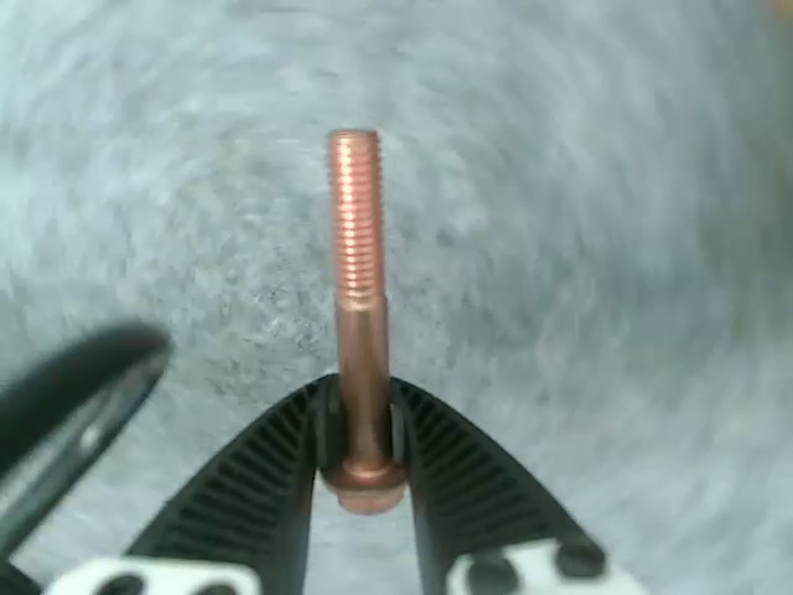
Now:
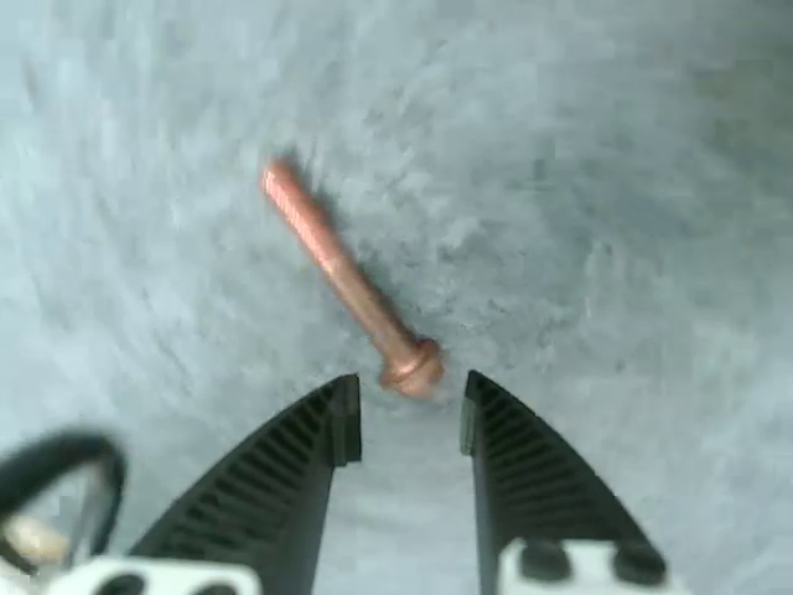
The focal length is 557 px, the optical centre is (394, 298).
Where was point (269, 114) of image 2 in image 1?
[333, 39]
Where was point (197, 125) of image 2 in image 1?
[257, 20]
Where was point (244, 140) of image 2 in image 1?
[298, 53]
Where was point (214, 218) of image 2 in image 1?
[234, 118]
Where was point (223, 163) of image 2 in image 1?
[267, 66]
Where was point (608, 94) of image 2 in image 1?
[634, 145]
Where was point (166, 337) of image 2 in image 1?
[128, 220]
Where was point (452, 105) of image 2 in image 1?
[503, 101]
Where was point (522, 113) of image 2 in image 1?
[558, 132]
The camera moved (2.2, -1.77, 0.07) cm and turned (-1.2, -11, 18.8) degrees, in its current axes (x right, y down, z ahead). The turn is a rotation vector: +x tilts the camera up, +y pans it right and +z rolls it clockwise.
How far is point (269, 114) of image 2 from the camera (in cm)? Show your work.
Match in image 1: (333, 39)
Lens distortion: small
Corrected for the turn = (333, 39) rotated by (1.2, 11, -18.8) degrees = (357, 45)
Disparity in x = 357 - 269 = 88 px
Pixels from centre = 357 - 394 = -37 px
Depth = (focal length * move right - pixels from centre * move ahead) / disparity = (557 * 2.2 - (-37) * 0.07) / 88 = (1225.4 - (-2.59)) / 88 = 1227.99 / 88 = 14.0 cm
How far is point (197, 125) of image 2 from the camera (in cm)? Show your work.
Match in image 1: (257, 20)
Lens distortion: small
Corrected for the turn = (257, 20) rotated by (1.2, 11, -18.8) degrees = (283, 58)
Disparity in x = 283 - 197 = 86 px
Pixels from centre = 283 - 394 = -111 px
Depth = (focal length * move right - pixels from centre * move ahead) / disparity = (557 * 2.2 - (-111) * 0.07) / 86 = (1225.4 - (-7.77)) / 86 = 1233.17 / 86 = 14.3 cm
